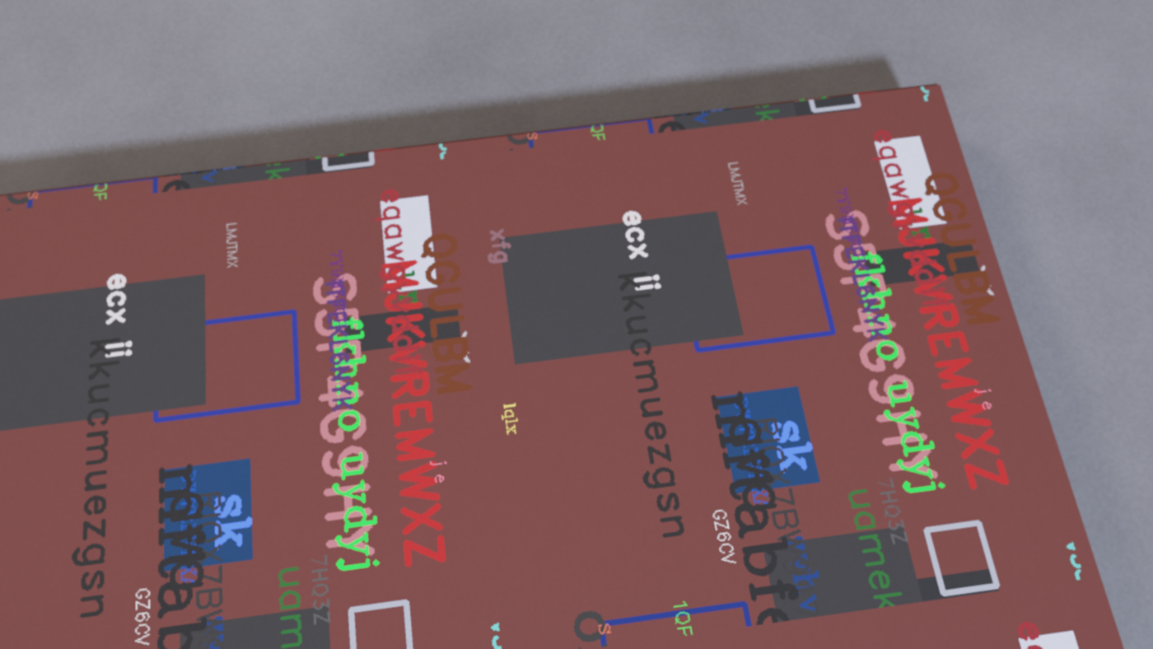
Prompt: Range to the surface at (777, 379)? (Unit: cm) Roughly is fine. Just the number.
Response: 19

Prompt: Please report the distance between the lens and the surface at (609, 306). (Unit: cm) Roughly is fine. Just the number.
Response: 19

Prompt: Which one is closer to the lens, the surface at (1144, 228) or the surface at (239, 470), in this image?
Response: surface at (239, 470)

Prompt: Where along the depth axis is the surface at (755, 267), counting from the camera? (Unit: cm) Roughly is fine. Just the number.
Response: 20

Prompt: What depth does the camera see the surface at (85, 510) at? (Unit: cm) Roughly is fine. Just the number.
Response: 18

Prompt: Does the gap between the lens and the surface at (464, 444) exceed 40 centimetres? Answer yes or no.
Response: no

